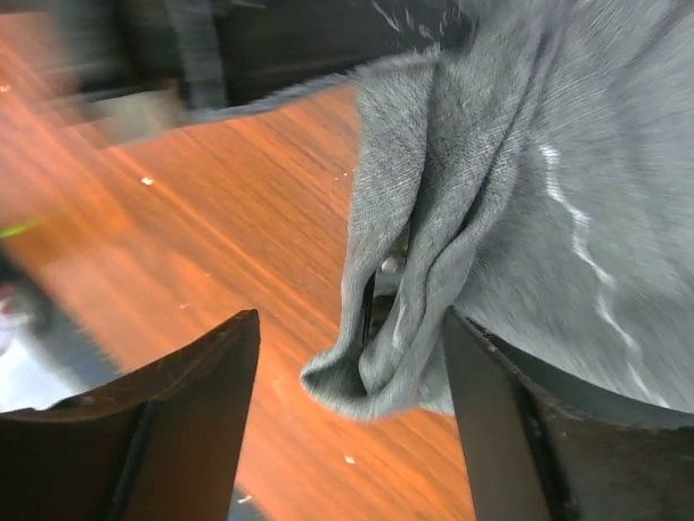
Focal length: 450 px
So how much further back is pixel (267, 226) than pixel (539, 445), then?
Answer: The camera's distance to pixel (267, 226) is greater than its distance to pixel (539, 445) by 0.162 metres.
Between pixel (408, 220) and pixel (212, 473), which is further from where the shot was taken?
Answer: Comparing pixel (212, 473) with pixel (408, 220), the object at greater depth is pixel (408, 220).
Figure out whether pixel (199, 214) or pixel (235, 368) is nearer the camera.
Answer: From the camera's viewpoint, the closer of pixel (235, 368) and pixel (199, 214) is pixel (235, 368).
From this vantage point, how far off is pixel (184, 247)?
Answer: In this image, the depth of pixel (184, 247) is roughly 0.282 metres.
